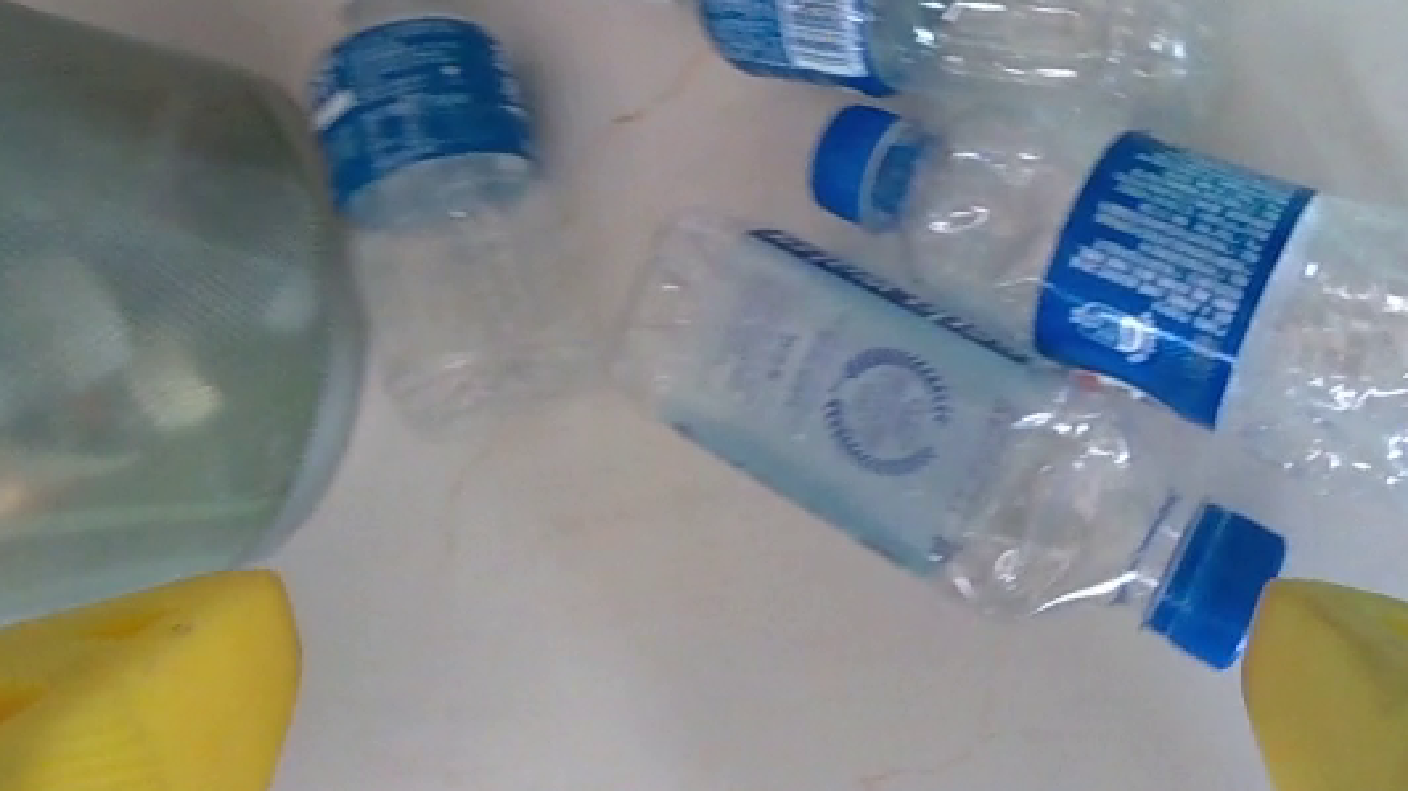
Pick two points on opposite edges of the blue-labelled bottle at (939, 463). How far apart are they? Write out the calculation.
Physical span ≈ 5.5 cm
Opposite edges: (892, 560), (998, 344)
Apparent span = √((998 − 892)² + (560 − 344)²) = 241 px
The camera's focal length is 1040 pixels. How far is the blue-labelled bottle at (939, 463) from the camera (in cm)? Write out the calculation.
Distance from the camera = focal length × physical span ÷ apparent span = 1040 × 5.5 ÷ 241 = 23.7 cm
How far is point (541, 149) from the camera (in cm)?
35.1
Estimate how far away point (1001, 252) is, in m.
0.231
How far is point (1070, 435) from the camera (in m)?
0.222
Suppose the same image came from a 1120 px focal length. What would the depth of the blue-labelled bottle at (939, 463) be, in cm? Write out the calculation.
Distance from the camera = focal length × physical span ÷ apparent span = 1120 × 5.5 ÷ 241 = 25.6 cm
